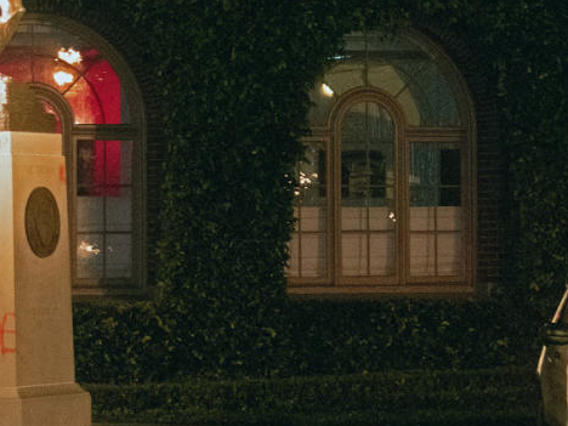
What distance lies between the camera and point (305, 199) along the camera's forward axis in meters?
23.9

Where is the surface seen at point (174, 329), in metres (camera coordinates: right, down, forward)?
(-1.11, 1.18, 22.38)

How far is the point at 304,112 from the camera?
22833 millimetres

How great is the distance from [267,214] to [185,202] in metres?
0.87

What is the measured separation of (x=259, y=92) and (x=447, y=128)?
8.24 ft

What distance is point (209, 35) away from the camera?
22468mm

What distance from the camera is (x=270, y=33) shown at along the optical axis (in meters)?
22.7

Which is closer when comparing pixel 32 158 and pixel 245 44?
pixel 32 158

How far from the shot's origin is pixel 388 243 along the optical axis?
24057mm

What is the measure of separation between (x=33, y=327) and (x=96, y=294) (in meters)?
8.08

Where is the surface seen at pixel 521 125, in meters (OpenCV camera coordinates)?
(2.51, -0.93, 23.40)

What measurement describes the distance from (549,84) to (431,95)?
56.5 inches

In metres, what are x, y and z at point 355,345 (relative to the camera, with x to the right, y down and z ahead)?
(0.74, 1.37, 22.95)

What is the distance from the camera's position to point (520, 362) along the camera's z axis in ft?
76.5

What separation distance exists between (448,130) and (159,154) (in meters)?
3.28

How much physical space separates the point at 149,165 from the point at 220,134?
925 mm

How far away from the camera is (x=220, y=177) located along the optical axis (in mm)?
22536

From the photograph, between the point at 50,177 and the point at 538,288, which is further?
the point at 538,288

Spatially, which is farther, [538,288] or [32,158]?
[538,288]

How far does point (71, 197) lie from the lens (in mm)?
22949

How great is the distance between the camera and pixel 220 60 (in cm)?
2254
